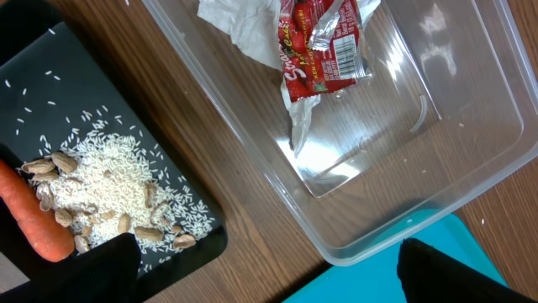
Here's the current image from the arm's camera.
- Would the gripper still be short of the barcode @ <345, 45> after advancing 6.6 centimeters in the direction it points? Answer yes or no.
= Yes.
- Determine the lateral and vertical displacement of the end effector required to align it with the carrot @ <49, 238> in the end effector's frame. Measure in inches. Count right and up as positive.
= (-8.6, -4.8)
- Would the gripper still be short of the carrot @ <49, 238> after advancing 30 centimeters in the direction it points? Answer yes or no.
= No.
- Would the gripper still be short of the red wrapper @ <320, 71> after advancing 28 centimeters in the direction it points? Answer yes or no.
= No.
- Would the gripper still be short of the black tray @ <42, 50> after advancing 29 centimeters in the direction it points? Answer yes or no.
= No.
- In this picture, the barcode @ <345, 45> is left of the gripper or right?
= right
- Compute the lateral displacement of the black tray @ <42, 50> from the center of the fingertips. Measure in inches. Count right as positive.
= -8.3
